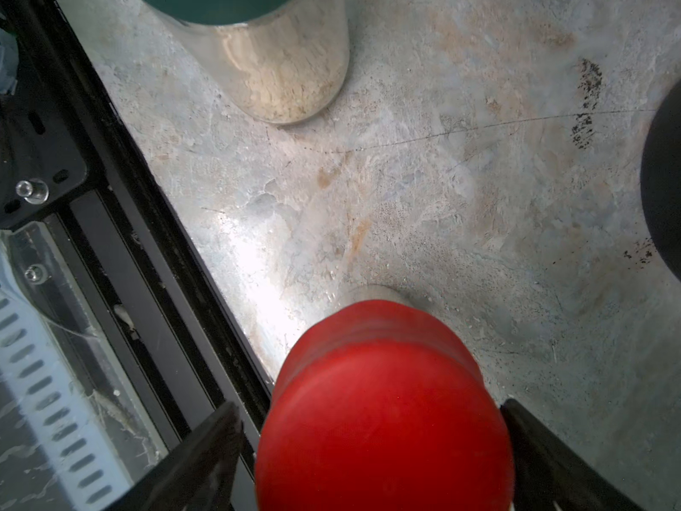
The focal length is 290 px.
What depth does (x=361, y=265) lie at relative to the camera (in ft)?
0.643

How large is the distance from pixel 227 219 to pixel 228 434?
13.7cm

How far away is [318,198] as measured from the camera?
198mm

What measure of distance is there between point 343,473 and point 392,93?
0.200 metres

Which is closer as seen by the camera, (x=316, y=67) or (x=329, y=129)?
(x=316, y=67)

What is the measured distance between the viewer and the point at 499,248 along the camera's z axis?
0.189 meters

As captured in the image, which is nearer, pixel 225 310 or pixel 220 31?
pixel 220 31

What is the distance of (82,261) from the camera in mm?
204

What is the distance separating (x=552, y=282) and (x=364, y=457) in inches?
7.35

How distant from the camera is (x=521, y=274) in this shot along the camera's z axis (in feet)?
0.616

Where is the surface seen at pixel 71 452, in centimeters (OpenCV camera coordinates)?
(-17.4, 11.9, 20.3)

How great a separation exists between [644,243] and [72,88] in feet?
1.309

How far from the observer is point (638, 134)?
18.0 centimetres

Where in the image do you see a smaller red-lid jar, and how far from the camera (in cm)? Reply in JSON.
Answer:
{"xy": [381, 407], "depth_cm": 6.6}

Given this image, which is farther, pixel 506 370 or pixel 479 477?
pixel 506 370

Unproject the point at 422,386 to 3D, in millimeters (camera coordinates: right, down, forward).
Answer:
(20, 28, 66)

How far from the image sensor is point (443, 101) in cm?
19.1

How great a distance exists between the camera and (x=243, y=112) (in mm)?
201
